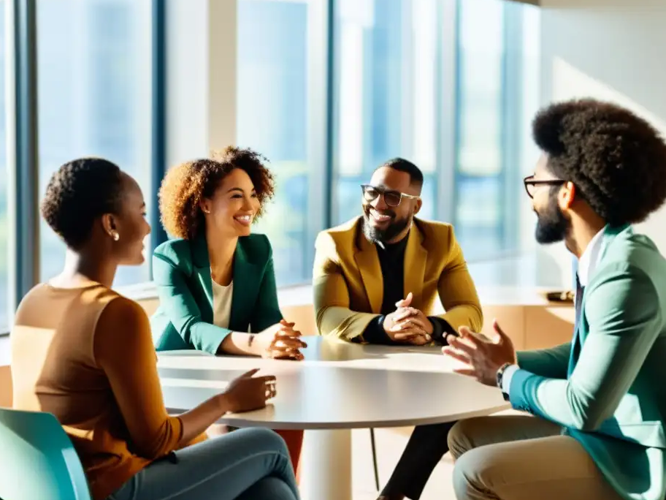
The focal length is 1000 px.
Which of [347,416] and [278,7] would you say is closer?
[347,416]

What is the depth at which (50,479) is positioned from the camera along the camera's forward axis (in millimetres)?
2046

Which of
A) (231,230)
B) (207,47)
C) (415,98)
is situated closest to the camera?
(231,230)

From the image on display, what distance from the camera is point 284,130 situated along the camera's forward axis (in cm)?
656

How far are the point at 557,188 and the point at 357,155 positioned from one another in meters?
4.95

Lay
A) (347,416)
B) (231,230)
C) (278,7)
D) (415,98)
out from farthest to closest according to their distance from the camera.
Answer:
(415,98)
(278,7)
(231,230)
(347,416)

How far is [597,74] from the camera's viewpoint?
670 cm

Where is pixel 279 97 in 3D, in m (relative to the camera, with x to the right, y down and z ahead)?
(-0.35, -0.99, 6.52)

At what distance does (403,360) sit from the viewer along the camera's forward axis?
3142mm

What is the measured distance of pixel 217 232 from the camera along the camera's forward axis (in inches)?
141

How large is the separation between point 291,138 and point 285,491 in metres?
4.45

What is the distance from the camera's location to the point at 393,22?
25.6 ft

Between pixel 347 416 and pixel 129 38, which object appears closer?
pixel 347 416

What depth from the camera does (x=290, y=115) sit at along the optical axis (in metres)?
6.60

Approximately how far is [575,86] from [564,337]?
184 cm

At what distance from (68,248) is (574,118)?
1.22 meters

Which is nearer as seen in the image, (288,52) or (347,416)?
(347,416)

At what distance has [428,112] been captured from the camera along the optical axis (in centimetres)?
828

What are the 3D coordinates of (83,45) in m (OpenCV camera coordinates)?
(-1.26, -1.04, 5.11)

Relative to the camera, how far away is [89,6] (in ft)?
16.9

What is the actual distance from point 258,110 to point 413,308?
9.88 ft

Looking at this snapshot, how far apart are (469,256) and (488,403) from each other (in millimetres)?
6394

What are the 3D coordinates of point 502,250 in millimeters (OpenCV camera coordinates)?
(1595, 3, 9393)
